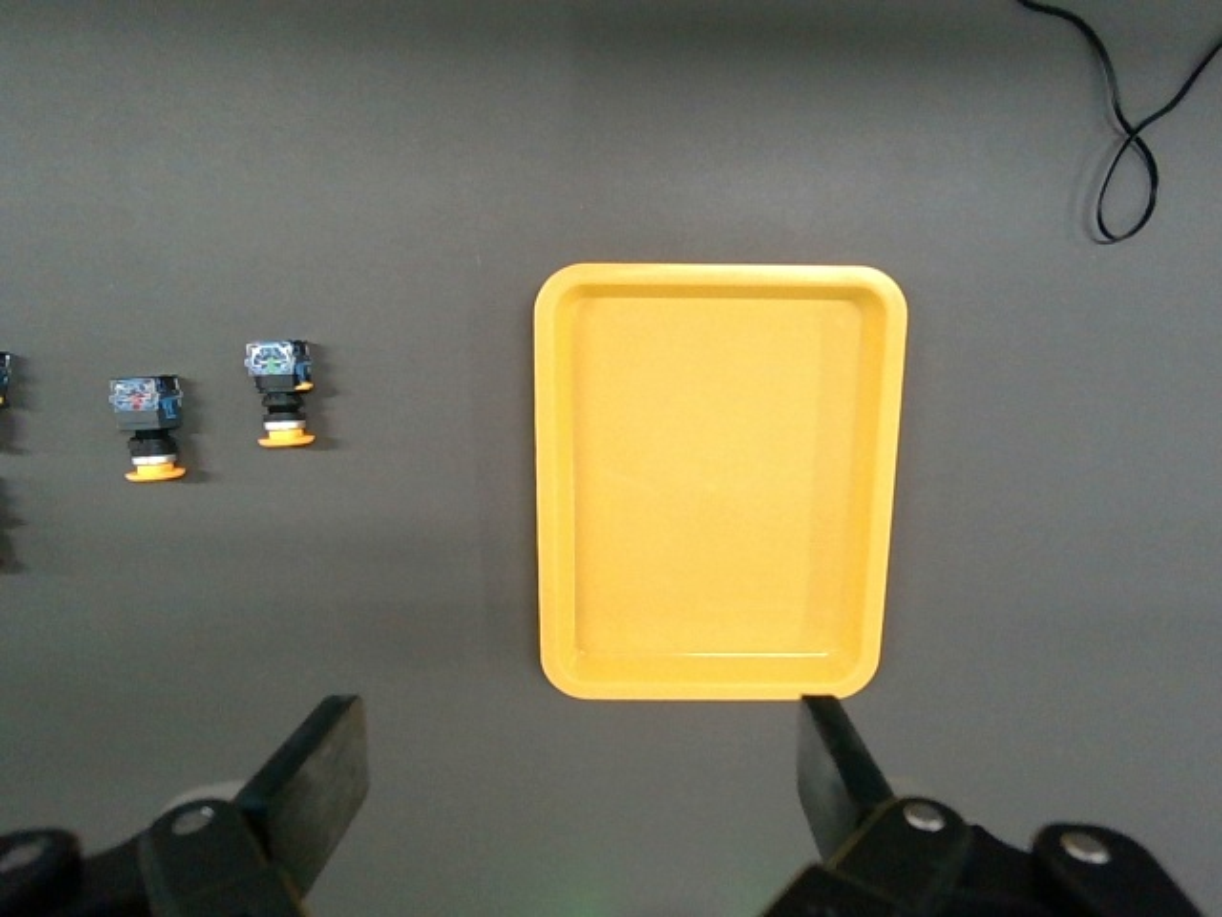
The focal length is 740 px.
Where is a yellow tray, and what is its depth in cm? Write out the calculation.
Position in the image: (718, 400)
Edges: (720, 266), (720, 698)
Apparent size = 698 - 266 = 432 px
True size ~ 33.3 cm
Distance = focal length * true size / apparent size = 740 * 33.3 / 432 = 57.0 cm
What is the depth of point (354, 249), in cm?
54.7
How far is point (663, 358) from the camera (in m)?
0.556
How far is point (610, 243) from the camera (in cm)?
54.3
